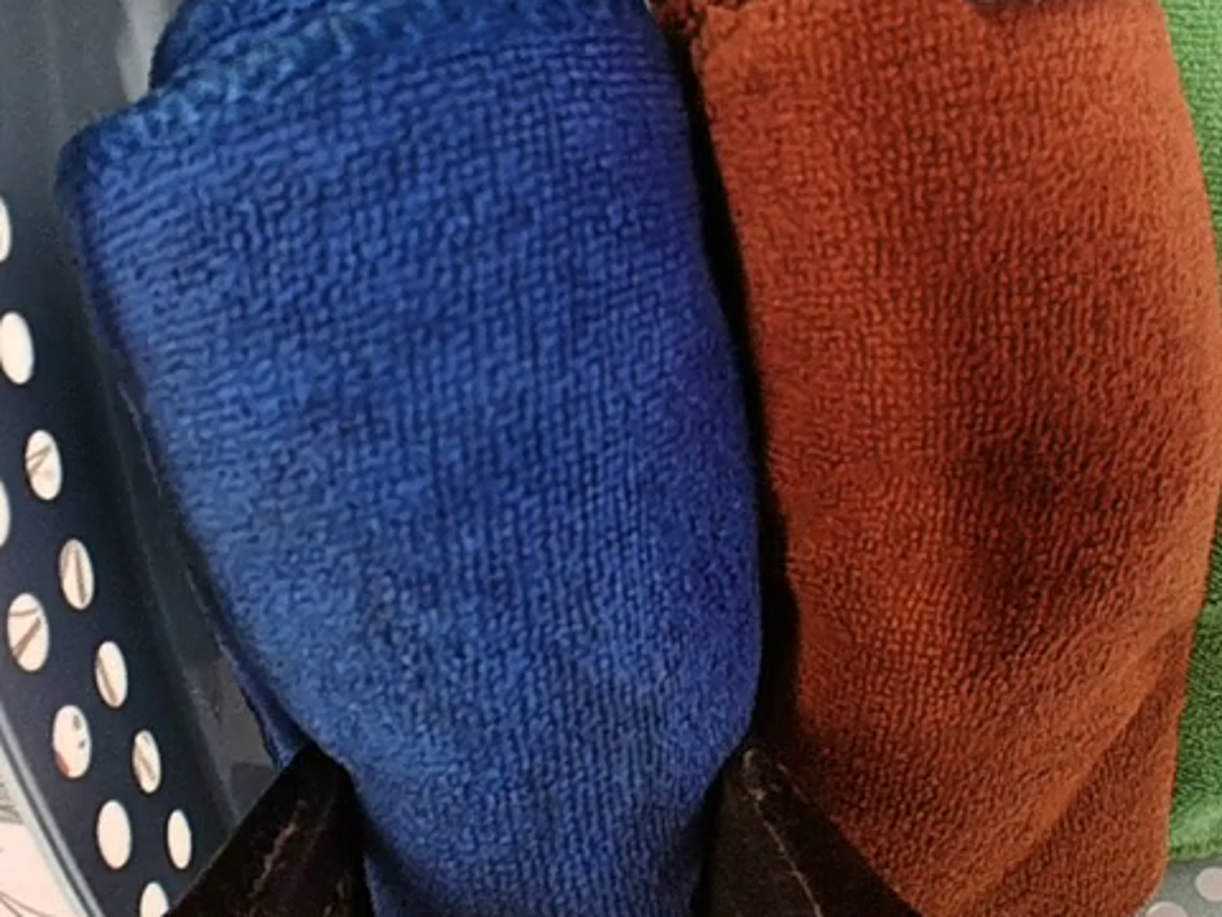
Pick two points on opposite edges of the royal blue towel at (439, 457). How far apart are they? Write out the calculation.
Actual size ≈ 5.0 cm
Edge pixels: (181, 510), (739, 396)
Size in the image = √((739 − 181)² + (510 − 396)²) = 570 px
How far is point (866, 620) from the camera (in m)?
0.077
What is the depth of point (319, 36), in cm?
5.9
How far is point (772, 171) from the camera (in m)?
0.071
